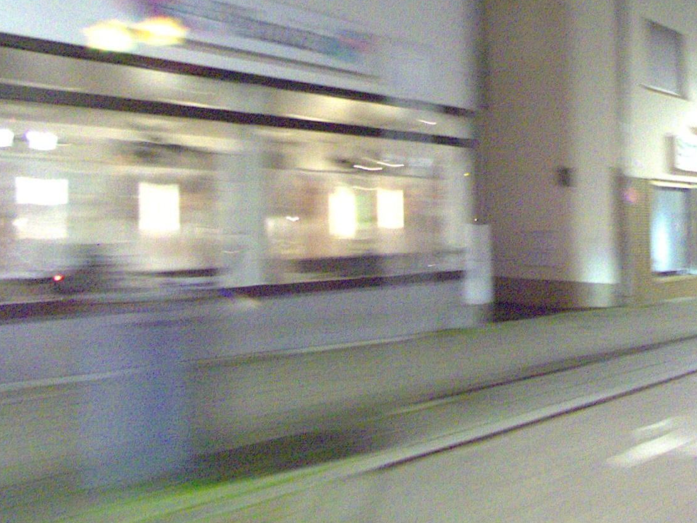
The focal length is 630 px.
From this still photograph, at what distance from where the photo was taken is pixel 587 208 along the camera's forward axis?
11.7 meters

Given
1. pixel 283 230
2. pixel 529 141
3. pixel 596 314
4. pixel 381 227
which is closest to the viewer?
pixel 283 230

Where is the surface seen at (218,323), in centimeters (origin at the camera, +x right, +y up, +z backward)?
(-137, -63, -709)

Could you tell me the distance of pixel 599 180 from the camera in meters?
11.4

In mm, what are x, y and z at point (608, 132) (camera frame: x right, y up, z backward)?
(4920, 2341, -11208)

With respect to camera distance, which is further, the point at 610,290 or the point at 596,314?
the point at 610,290

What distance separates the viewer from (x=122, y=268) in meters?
6.76

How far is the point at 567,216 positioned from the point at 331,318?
253 inches

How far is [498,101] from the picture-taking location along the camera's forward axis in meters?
13.5

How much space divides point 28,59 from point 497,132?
9.57 metres

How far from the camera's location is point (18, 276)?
6.27 m

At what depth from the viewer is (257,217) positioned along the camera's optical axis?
7286mm

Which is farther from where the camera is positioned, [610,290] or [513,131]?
[513,131]

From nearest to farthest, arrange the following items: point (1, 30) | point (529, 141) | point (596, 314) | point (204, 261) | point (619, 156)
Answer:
point (1, 30) → point (204, 261) → point (596, 314) → point (619, 156) → point (529, 141)

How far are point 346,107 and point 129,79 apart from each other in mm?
2844

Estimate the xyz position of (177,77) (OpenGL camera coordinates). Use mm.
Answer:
(-1850, 1956, -7113)

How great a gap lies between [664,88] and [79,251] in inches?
435

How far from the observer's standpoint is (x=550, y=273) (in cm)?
1254

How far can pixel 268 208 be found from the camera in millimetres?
7424

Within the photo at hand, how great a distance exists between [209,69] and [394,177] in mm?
2888

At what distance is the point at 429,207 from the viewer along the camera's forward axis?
9.25m

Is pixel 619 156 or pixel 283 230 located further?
pixel 619 156

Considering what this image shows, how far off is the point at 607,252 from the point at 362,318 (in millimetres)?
5779
